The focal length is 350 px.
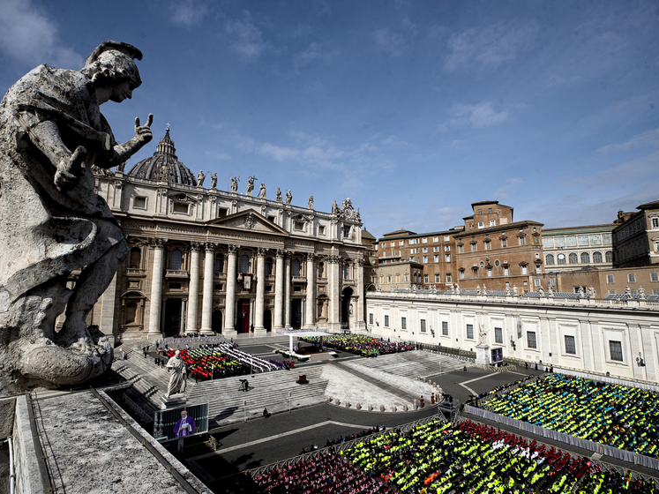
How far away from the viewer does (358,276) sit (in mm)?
56228

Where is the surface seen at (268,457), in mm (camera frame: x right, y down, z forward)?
(-2525, 8724, 14525)

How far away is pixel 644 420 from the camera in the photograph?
1825 centimetres

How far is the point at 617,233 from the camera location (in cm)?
5161

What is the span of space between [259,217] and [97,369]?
131 ft

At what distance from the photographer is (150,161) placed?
217 feet

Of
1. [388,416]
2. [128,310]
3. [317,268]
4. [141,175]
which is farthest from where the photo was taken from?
[141,175]

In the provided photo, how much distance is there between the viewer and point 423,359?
3433 centimetres

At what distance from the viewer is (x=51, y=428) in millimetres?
4780

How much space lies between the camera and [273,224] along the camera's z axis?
1827 inches

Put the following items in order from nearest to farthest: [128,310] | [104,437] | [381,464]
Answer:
[104,437], [381,464], [128,310]

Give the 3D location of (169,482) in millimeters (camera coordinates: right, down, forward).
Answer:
(-1723, 2548, 3773)

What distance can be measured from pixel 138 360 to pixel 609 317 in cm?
3889

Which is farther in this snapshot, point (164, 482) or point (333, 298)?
point (333, 298)

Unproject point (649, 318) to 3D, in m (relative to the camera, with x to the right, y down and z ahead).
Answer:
(23.92, 5.39, 26.48)

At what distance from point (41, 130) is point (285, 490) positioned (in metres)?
11.8

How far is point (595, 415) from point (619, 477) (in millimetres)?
7691

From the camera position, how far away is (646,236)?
41.0 meters

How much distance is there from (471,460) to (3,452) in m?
14.6

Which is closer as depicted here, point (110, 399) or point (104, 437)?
point (104, 437)

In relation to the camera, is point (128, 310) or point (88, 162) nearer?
point (88, 162)

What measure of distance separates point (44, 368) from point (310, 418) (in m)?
16.1

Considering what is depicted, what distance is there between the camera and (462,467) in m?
13.3
